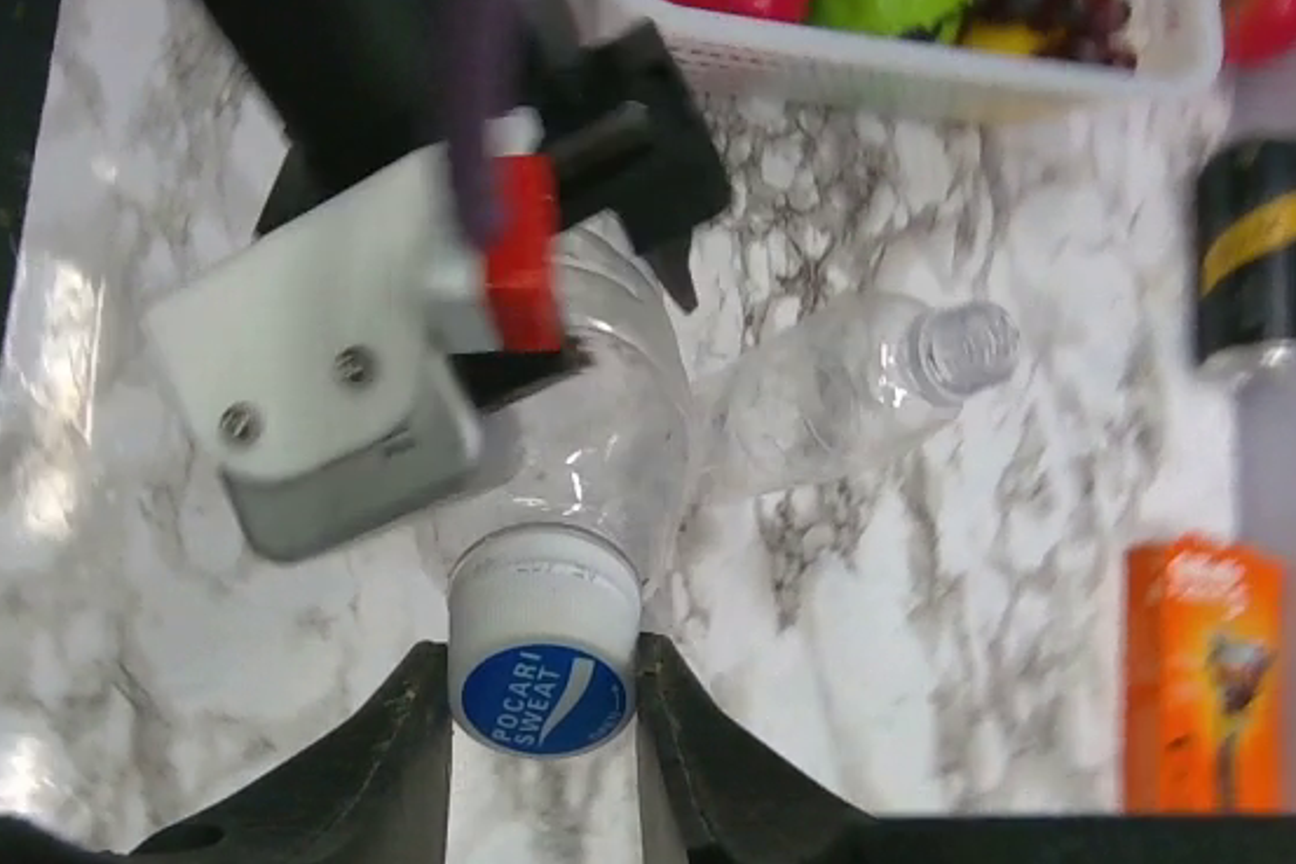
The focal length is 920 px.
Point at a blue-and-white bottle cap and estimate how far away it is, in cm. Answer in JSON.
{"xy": [544, 600], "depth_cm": 13.6}
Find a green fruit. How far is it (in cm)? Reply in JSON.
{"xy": [877, 10], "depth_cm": 44.7}
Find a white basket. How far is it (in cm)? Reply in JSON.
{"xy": [727, 52], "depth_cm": 42.4}
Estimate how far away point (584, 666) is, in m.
0.134
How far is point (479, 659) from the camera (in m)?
0.134
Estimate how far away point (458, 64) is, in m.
0.082
